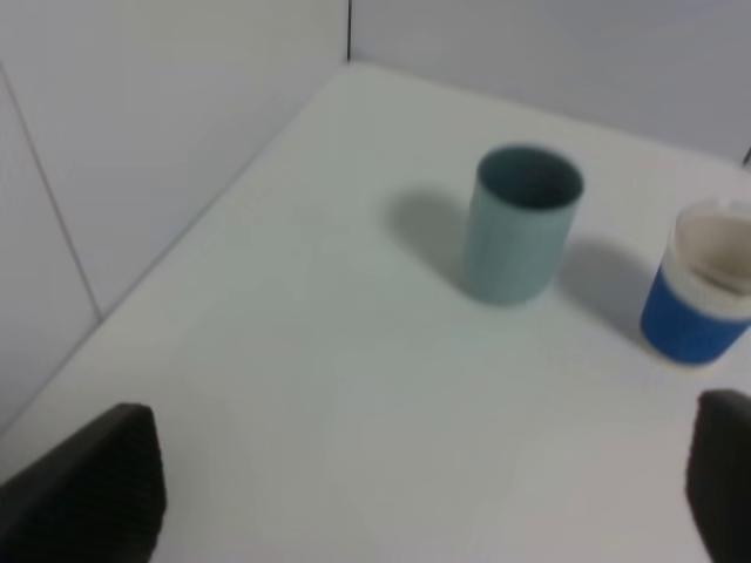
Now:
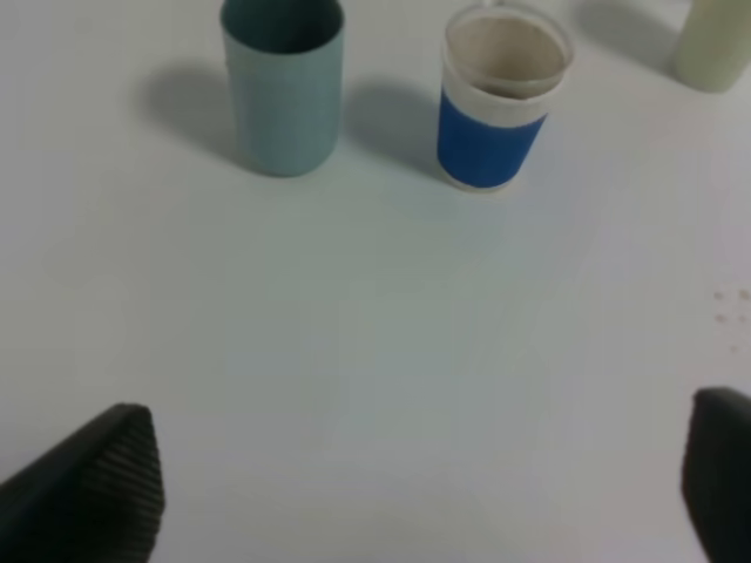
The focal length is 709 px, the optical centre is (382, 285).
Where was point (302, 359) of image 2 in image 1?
[468, 474]
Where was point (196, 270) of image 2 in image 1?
[397, 367]
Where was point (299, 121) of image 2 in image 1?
[520, 264]
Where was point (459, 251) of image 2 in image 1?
[642, 419]
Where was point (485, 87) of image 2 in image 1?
[704, 275]
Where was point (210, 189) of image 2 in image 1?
[426, 301]
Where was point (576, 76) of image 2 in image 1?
out of view
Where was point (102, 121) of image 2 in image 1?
[355, 225]
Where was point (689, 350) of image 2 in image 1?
out of view
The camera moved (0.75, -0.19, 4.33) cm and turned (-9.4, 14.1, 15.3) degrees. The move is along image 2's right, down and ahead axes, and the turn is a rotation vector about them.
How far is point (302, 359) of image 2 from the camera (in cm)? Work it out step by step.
In image 1: (468, 474)
Lens distortion: small
Corrected for the turn = (468, 474) rotated by (9.4, -14.1, -15.3) degrees = (325, 348)
Disparity in x = 325 - 302 = 23 px
Pixels from centre = 325 - 382 = -57 px
Depth = (focal length · move right - pixels from centre · move ahead) / disparity = (709 · 0.75 - (-57) · 4.33) / 23 = (531.75 - (-246.81)) / 23 = 778.56 / 23 = 33.9 cm
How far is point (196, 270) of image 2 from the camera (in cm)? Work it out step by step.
In image 1: (397, 367)
Lens distortion: small
Corrected for the turn = (397, 367) rotated by (9.4, -14.1, -15.3) degrees = (228, 268)
Disparity in x = 228 - 196 = 32 px
Pixels from centre = 228 - 382 = -154 px
Depth = (focal length · move right - pixels from centre · move ahead) / disparity = (709 · 0.75 - (-154) · 4.33) / 32 = (531.75 - (-666.82)) / 32 = 1198.57 / 32 = 37.5 cm
